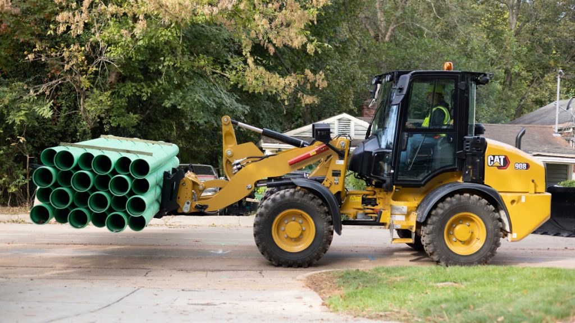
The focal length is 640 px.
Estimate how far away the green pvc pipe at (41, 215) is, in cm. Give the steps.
Opposite edges: (29, 213), (53, 213)
Real size: about 35.2 cm
Size in the image = 53 - 29 = 24 px
Distance from the camera = focal length * real size / size in the image = 640 * 35.2 / 24 = 938.7 cm
